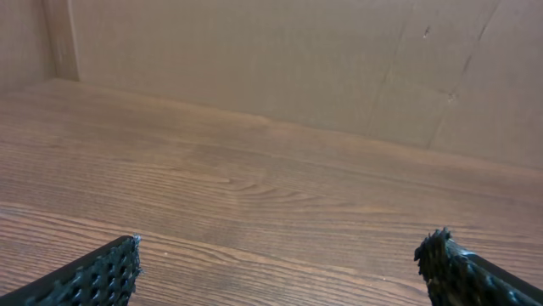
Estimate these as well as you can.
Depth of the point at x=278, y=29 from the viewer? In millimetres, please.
544
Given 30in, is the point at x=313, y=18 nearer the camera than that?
Yes.
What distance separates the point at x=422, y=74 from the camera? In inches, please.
21.9
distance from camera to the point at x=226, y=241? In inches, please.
12.1
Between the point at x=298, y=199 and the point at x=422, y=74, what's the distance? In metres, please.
0.388
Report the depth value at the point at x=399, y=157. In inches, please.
21.9
